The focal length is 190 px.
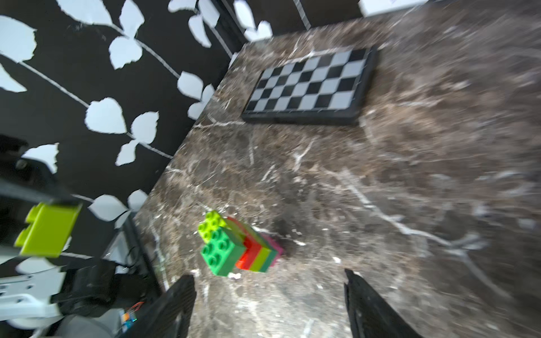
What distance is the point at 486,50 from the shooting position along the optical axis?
0.846 feet

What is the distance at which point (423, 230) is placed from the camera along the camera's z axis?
218 millimetres

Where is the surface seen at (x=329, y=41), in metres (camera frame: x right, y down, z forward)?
(0.146, -0.290, 0.445)

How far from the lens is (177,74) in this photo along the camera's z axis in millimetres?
637

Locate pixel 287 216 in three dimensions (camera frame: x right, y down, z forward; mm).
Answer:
(33, 67, 322)

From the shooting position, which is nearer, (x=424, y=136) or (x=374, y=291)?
(x=374, y=291)

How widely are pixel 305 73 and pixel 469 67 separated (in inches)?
9.89

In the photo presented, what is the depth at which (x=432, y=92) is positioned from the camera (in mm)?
275

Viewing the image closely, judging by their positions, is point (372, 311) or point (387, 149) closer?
point (372, 311)

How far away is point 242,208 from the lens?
38.4 centimetres

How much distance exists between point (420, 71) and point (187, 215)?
535 millimetres

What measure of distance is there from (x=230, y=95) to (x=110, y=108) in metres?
0.34

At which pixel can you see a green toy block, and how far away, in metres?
(240, 248), 0.183 metres

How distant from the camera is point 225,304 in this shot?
1.043 ft

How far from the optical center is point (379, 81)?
0.33 meters

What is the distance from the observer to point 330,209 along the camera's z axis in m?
0.29

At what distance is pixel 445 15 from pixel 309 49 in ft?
0.84

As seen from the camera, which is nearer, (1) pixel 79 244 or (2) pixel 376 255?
(2) pixel 376 255
